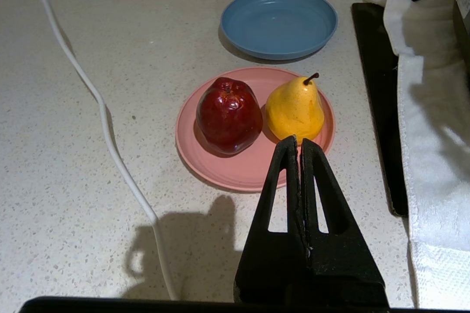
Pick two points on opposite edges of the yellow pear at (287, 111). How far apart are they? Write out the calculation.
True span ≈ 6.3 cm
Edges: (264, 115), (323, 106)
Span in pixels = √((323 − 264)² + (115 − 106)²) = 60 px
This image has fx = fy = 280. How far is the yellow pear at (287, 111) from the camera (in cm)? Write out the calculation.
Distance from the camera = focal length × true span / span in pixels = 280 × 6.3 / 60 = 29.4 cm
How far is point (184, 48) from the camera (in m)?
0.425
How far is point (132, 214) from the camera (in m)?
0.280
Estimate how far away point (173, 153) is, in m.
0.321
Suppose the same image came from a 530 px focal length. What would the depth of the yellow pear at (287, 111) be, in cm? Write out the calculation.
Distance from the camera = focal length × true span / span in pixels = 530 × 6.3 / 60 = 55.6 cm
